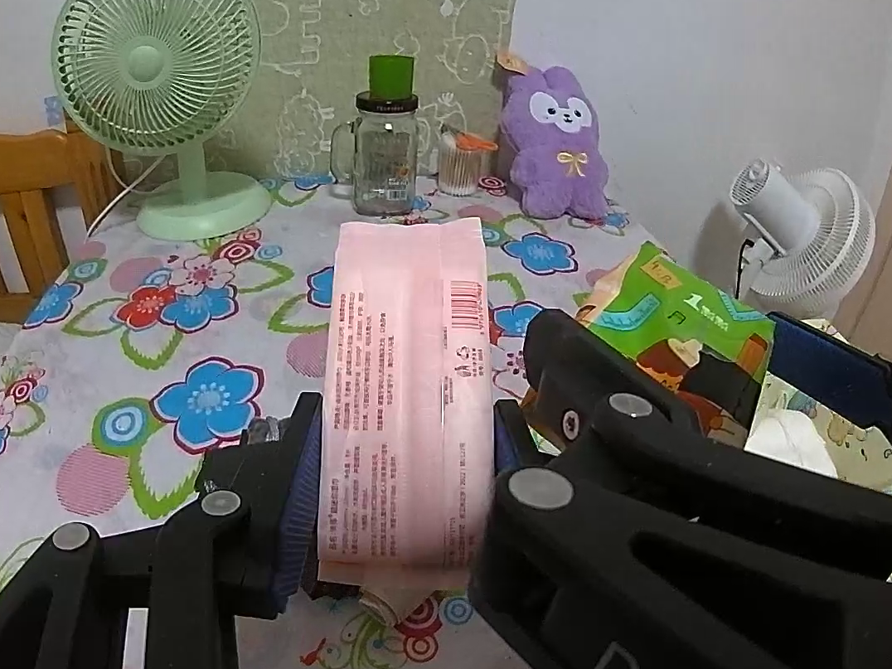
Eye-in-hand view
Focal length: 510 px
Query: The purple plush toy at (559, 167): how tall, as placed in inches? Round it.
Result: 6in
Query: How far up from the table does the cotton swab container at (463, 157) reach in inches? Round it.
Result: 3in
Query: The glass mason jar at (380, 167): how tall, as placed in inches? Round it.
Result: 5in
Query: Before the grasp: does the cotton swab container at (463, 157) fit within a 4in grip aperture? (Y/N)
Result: Y
